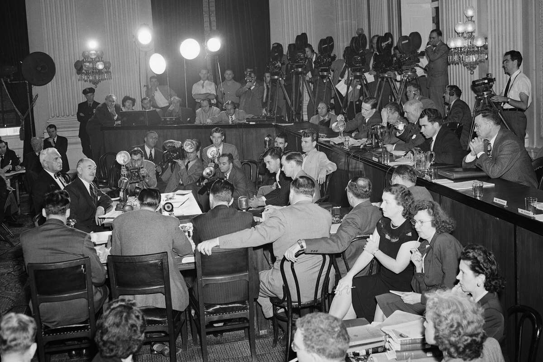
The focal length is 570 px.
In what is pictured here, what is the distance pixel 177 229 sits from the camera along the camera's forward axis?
140 inches

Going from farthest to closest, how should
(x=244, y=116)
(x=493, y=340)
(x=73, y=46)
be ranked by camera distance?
(x=73, y=46) → (x=244, y=116) → (x=493, y=340)

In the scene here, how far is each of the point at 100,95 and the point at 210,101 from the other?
10.2 ft

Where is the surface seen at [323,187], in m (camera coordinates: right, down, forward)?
(0.58, 0.07, 6.28)

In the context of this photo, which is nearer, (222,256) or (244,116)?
(222,256)

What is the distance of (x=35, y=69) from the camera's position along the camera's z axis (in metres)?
9.87

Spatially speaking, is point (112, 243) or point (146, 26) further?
point (146, 26)

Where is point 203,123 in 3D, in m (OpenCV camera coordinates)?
(-1.22, -1.03, 10.15)

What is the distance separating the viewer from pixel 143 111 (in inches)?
389

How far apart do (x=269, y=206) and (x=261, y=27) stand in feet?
29.8

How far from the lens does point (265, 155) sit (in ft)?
19.3

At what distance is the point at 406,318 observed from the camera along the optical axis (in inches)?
106

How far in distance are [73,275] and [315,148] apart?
4.16 m

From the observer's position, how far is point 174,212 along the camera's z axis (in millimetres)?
5020

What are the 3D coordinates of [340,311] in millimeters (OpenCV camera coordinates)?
(425, 802, 3488)

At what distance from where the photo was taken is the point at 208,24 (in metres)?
13.1

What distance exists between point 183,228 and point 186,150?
2.86 metres

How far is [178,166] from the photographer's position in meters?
6.88

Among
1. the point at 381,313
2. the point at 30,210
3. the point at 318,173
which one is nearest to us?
the point at 381,313

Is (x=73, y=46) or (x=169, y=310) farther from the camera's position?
(x=73, y=46)

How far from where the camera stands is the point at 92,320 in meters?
3.45

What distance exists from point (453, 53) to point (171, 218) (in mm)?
5881

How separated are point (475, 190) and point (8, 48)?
10408mm
